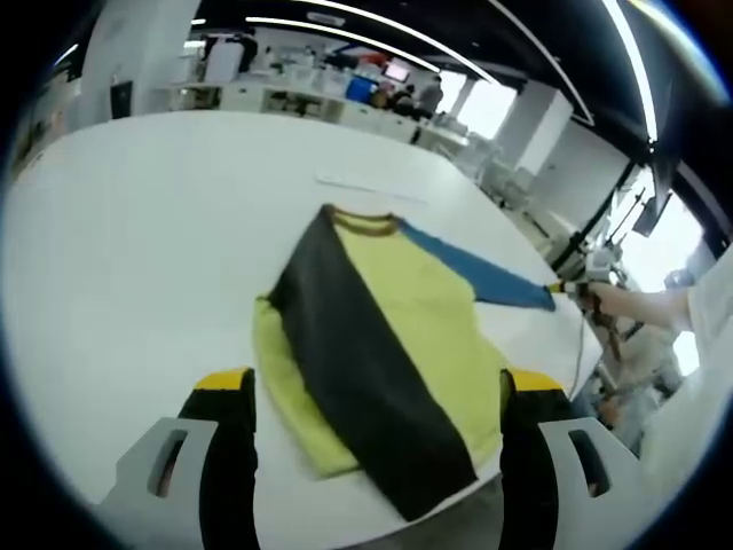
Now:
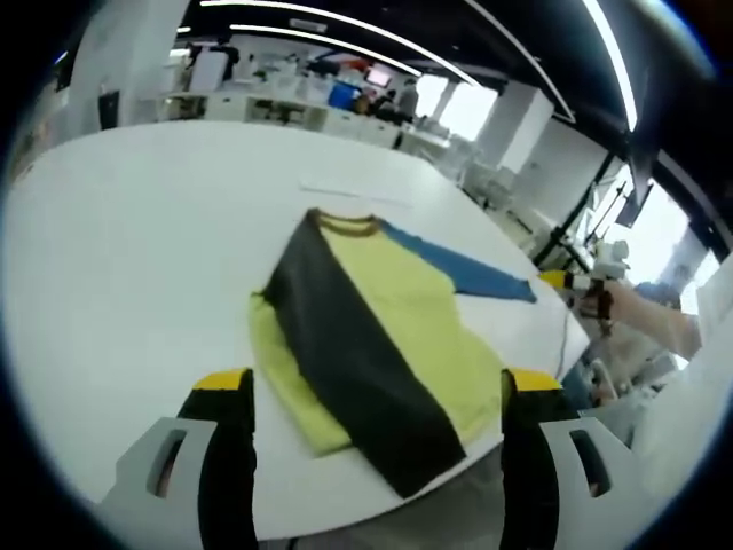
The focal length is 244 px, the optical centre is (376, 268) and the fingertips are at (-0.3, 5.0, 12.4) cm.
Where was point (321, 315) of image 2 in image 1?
[331, 323]
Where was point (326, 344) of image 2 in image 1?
[336, 356]
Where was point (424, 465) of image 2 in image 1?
[432, 487]
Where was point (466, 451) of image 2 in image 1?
[477, 473]
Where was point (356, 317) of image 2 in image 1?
[369, 326]
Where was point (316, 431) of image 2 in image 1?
[321, 453]
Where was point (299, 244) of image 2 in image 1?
[311, 243]
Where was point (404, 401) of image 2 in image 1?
[416, 418]
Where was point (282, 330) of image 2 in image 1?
[287, 339]
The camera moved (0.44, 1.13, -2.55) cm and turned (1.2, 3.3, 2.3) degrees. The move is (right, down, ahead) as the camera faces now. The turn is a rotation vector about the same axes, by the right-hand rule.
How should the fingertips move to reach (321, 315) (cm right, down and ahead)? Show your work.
Match in image 1: (331, 323)
Lens distortion: small
With the camera's turn undone = (331, 323) rotated by (-1.2, -3.3, -2.3) degrees = (318, 331)
Parallax in y = 331 − 315 = 16 px
Pixels from centre = 331 − 268 = 63 px
Depth = (focal length × move down − pixels from centre × move ahead) / parallax = (244 × 1.13 − 63 × (-2.55)) / 16 = (275.72 − (-160.65)) / 16 = 436.37 / 16 = 27.3 cm
Right of the camera ≈ -6.4 cm
Down from the camera ≈ 5.5 cm
From the fingertips = (right, down, depth) − fingertips = (-6.4, 5.5, 27.3) − (-0.3, 5.0, 12.4) = (-6.1, 0.5, 14.9) cm
If I closed now, would that point be between the fingertips? no
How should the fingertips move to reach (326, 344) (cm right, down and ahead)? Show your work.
Match in image 1: (336, 356)
Lens distortion: small
With the camera's turn undone = (336, 356) rotated by (-1.2, -3.3, -2.3) degrees = (325, 365)
Parallax in y = 365 − 344 = 21 px
Pixels from centre = 365 − 268 = 97 px
Depth = (focal length × move down − pixels from centre × move ahead) / parallax = (244 × 1.13 − 97 × (-2.55)) / 21 = (275.72 − (-247.35)) / 21 = 523.07 / 21 = 24.9 cm
Right of the camera ≈ -5.4 cm
Down from the camera ≈ 8.2 cm
From the fingertips = (right, down, depth) − fingertips = (-5.4, 8.2, 24.9) − (-0.3, 5.0, 12.4) = (-5.1, 3.2, 12.5) cm
If I closed now, would that point be between the fingertips? no
